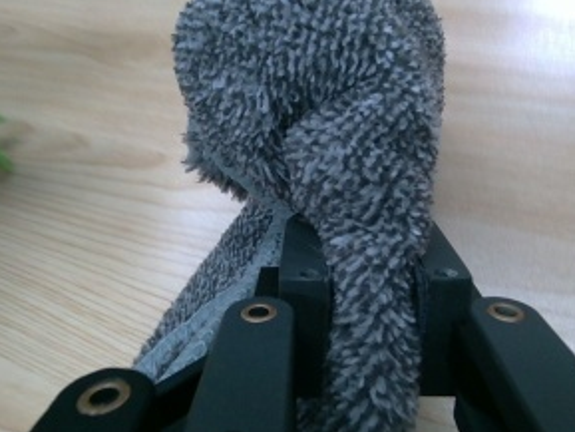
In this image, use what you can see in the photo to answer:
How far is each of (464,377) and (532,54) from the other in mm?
147

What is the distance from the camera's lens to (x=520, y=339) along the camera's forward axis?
2.49 inches

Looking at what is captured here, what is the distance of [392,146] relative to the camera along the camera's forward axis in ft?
0.256

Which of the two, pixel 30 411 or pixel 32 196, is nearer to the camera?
pixel 30 411

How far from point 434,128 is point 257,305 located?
0.151ft

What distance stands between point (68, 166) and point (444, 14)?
183 mm

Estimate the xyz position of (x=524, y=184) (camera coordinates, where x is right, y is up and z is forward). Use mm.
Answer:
(81, 11, 142)

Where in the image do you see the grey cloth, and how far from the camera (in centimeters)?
(319, 120), 8.3 centimeters

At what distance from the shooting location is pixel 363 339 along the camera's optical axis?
0.074m

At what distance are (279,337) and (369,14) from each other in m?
0.058

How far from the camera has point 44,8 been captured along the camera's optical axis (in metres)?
0.278

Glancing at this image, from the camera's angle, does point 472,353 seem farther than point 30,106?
No

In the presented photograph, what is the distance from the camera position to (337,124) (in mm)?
81

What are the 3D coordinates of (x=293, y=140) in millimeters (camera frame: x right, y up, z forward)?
(1, 15, 85)

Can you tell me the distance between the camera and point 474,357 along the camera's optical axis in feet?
0.216

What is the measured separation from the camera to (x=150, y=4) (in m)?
0.249

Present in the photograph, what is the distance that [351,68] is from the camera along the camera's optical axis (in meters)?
0.079

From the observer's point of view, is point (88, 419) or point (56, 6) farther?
point (56, 6)
